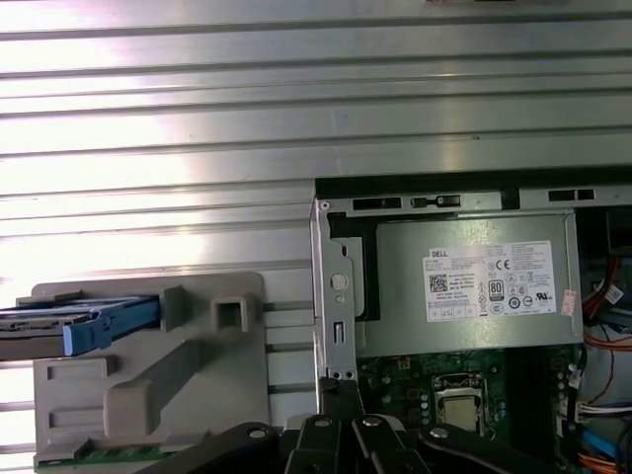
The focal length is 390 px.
Input: Please tell me the depth of the surface at [493, 343] as seen from the camera. Measure in cm. Tell me briefly.
Output: Around 22.5 centimetres.
Input: The surface at [92, 213] is how far from the camera, in cm? Tell me briefly.
Output: Approximately 37.6 centimetres.
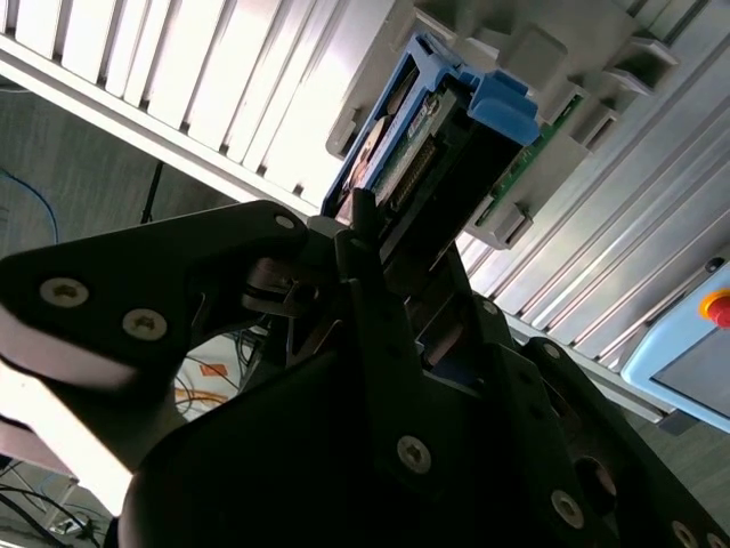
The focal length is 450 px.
Input: Please tell me the depth of the surface at [491, 61] as seen from the camera. Measure in cm. Tell me briefly.
Output: Around 36.5 centimetres.
Input: The surface at [537, 378] is how far from the camera, in cm? Tell me briefly.
Output: Approximately 9.7 centimetres.
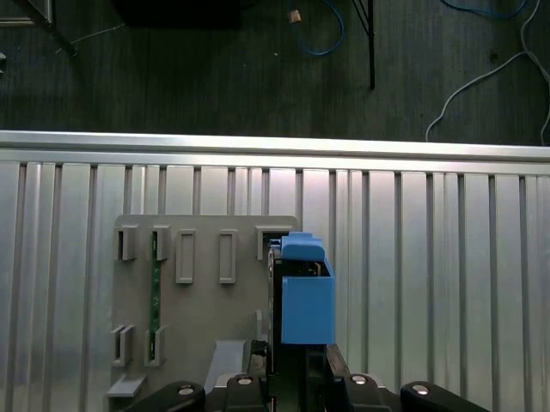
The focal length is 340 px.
Input: Please tell me the depth of the surface at [92, 155] as seen from the camera. Measure in cm. Tell me briefly.
Output: Around 38.7 centimetres.
Input: The surface at [494, 93] is how far from the camera, in cm? Tell me briefly.
Output: Approximately 129.1 centimetres.
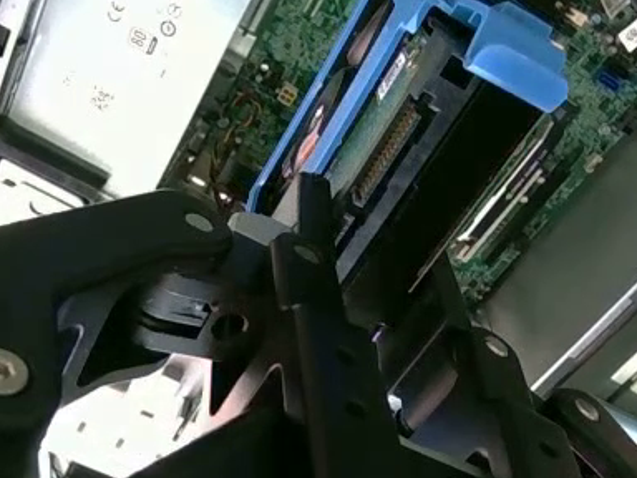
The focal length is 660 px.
Input: Please tell me the depth of the surface at [199, 125] as seen from the camera. Measure in cm. Tell me briefly.
Output: Around 45.5 centimetres.
Input: The surface at [128, 286] is how far from the camera, in cm? Tell me briefly.
Output: Approximately 9.5 centimetres.
